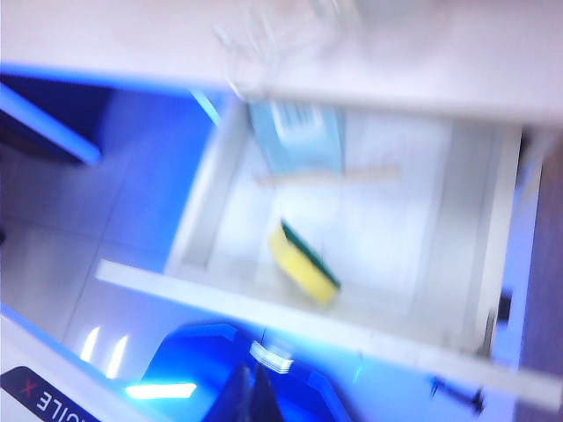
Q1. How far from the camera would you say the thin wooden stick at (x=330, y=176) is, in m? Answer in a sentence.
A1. The distance between the lens and the thin wooden stick at (x=330, y=176) is 0.540 metres.

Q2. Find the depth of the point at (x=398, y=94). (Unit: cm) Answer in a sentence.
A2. From where the picture was taken, the point at (x=398, y=94) is about 37.5 centimetres away.

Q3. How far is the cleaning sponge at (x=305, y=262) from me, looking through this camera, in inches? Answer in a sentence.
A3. The cleaning sponge at (x=305, y=262) sits 16.0 inches from the camera.

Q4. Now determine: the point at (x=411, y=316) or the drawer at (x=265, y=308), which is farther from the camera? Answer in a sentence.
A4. In terms of distance to the camera, between the point at (x=411, y=316) and the drawer at (x=265, y=308) the larger belongs to the point at (x=411, y=316).

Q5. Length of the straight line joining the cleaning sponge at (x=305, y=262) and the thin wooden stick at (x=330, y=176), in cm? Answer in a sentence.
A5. The distance from the cleaning sponge at (x=305, y=262) to the thin wooden stick at (x=330, y=176) is 17.1 centimetres.

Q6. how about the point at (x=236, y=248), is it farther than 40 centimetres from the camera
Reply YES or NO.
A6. YES

